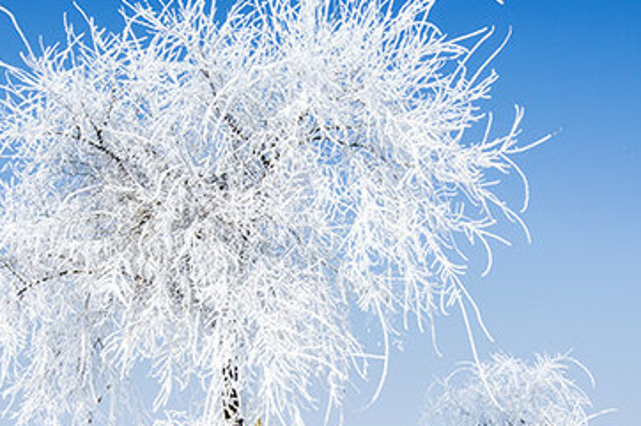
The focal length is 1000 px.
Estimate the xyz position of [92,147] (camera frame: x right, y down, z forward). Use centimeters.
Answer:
(-212, -60, 938)

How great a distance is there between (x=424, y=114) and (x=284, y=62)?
4.32 ft

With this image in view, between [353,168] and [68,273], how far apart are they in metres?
2.90

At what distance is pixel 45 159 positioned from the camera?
9.36 meters

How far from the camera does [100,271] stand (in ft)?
29.8

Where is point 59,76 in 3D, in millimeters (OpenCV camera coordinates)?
(-2331, -1209, 9060)

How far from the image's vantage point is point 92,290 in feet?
30.8

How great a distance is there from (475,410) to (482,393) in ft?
0.82

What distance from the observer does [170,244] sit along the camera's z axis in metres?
8.55

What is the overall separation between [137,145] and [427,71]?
2.69 m

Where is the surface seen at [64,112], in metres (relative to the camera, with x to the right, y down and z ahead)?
(-2.31, -0.91, 9.14)

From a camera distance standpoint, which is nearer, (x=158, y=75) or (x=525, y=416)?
(x=158, y=75)

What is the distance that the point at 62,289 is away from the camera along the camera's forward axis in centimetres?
956

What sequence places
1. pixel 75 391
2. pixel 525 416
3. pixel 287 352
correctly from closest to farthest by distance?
pixel 287 352 < pixel 75 391 < pixel 525 416

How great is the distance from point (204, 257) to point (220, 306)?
1.60ft

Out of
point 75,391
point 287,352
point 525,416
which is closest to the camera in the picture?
point 287,352

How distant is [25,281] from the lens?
31.1 ft

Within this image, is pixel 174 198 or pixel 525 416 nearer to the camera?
pixel 174 198

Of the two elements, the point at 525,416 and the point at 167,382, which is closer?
the point at 167,382

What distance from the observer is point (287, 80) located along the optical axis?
29.9ft

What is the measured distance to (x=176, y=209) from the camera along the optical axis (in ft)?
28.7

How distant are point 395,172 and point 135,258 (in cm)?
249

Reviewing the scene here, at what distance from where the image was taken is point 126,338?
351 inches
